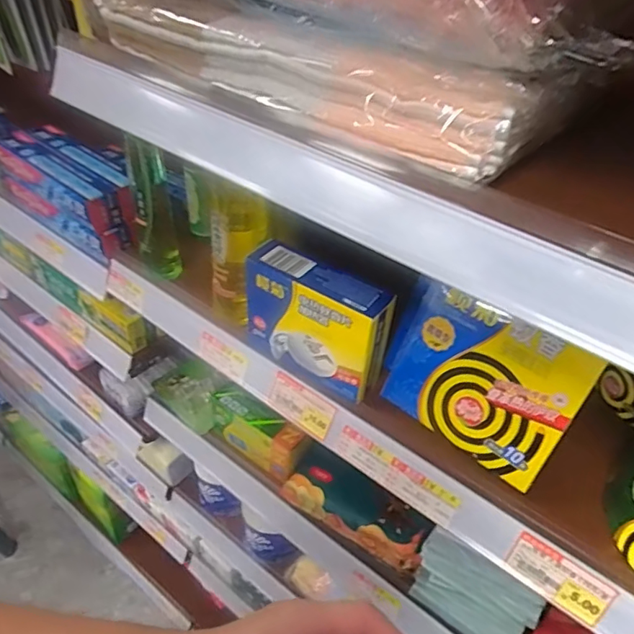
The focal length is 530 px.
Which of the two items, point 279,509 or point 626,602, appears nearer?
point 626,602

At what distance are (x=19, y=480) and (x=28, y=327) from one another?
4.409 ft

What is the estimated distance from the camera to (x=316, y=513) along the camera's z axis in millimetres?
638

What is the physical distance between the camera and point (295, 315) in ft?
1.492

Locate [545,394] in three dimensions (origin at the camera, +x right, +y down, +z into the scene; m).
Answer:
(0.168, 0.057, 0.387)

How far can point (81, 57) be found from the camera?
43.5 centimetres

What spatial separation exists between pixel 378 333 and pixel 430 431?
9.9 centimetres

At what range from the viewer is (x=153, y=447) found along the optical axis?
3.051ft

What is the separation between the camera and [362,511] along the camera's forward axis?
0.633 m

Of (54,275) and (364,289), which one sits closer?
(364,289)

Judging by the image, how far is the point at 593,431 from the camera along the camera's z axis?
481mm

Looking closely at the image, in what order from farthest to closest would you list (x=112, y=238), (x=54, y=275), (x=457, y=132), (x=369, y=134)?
(x=54, y=275) > (x=112, y=238) > (x=369, y=134) > (x=457, y=132)

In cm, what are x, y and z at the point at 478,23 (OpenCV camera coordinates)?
(8.5, -15.3, 27.4)

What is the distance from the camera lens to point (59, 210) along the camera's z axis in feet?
2.145

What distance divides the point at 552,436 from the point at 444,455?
0.294 feet

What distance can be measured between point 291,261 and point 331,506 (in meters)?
0.330

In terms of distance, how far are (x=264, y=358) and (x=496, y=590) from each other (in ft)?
1.138

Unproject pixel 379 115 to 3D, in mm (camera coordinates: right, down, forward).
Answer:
(37, -121, 314)

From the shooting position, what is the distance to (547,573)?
38.8 centimetres

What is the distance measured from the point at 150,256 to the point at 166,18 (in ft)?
1.007

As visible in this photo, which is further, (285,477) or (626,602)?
(285,477)

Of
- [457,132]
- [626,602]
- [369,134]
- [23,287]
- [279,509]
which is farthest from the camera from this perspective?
[23,287]

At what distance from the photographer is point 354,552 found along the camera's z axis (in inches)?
24.26
